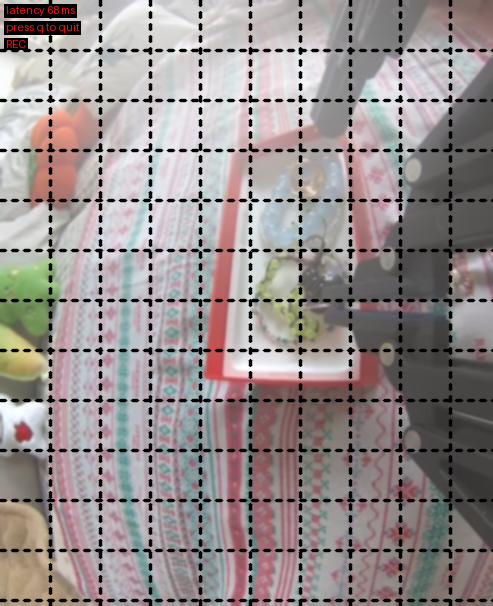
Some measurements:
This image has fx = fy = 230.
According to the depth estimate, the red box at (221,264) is 7.2 inches from the camera.
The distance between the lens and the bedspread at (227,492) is 7.0 inches.
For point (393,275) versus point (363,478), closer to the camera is point (393,275).
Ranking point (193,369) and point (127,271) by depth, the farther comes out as point (127,271).
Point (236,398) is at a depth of 7.8 inches.
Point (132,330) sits 11.3 inches from the camera.
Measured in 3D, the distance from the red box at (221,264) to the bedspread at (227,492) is 6.8 inches.
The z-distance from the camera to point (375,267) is 3.4 inches.
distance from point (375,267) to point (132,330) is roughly 10.6 inches
